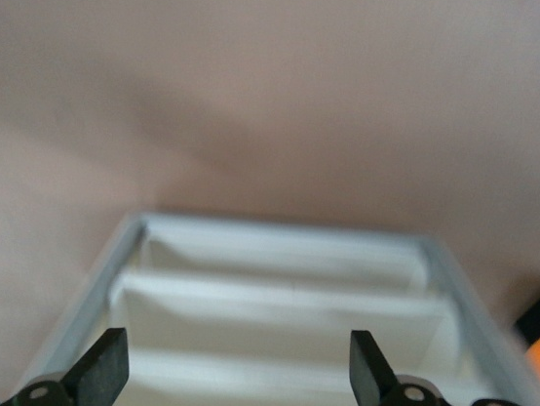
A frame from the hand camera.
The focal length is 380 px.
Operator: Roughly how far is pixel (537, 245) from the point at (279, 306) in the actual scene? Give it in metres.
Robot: 0.252m
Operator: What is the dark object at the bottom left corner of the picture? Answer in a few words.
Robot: A gripper finger
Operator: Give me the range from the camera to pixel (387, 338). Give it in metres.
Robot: 0.294m
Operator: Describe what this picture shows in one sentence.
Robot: A blurry view from a gripper with two dark fingers shows a pale, grey-edged object with white ridges or compartments against a plain pinkish-beige surface.
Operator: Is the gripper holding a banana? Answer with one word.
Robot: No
